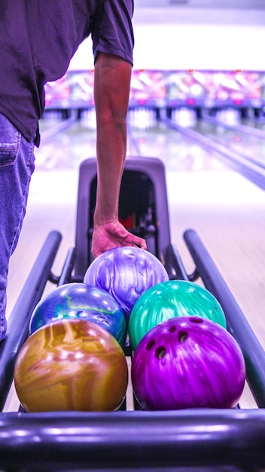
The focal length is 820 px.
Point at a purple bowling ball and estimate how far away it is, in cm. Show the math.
Position in the image: (187, 366)
Edge pixels: (132, 368), (243, 365)
Size in pixels = sqrt((243 - 132)^2 + (368 - 365)^2) = 111 px
True size: about 21.6 cm
Depth = focal length * true size / size in pixels = 820 * 21.6 / 111 = 159.6 cm
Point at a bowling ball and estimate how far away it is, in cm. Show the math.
Position in the image: (71, 369)
Edge pixels: (14, 371), (126, 368)
Size in pixels = sqrt((126 - 14)^2 + (371 - 368)^2) = 112 px
True size: about 21.3 cm
Depth = focal length * true size / size in pixels = 820 * 21.3 / 112 = 155.9 cm
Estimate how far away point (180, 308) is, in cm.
187.2
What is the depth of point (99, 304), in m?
1.873
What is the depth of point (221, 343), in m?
1.619
